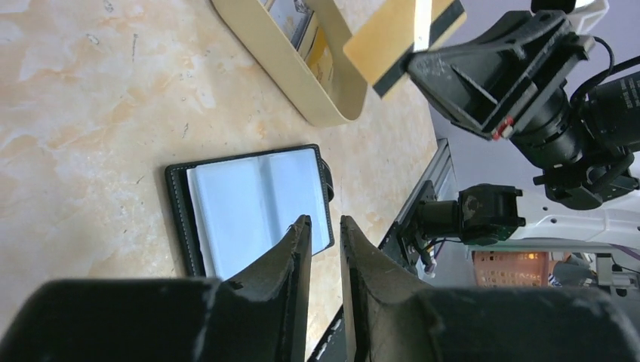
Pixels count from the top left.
Given point 109,146 and point 41,185, the farther one from the lens is point 109,146.
When point 549,167 and point 104,272 are compared by camera distance, the farther is point 549,167.
The estimated depth of point 110,221 from the camera is 176 mm.
The camera depth at point 193,117 is 225 mm.
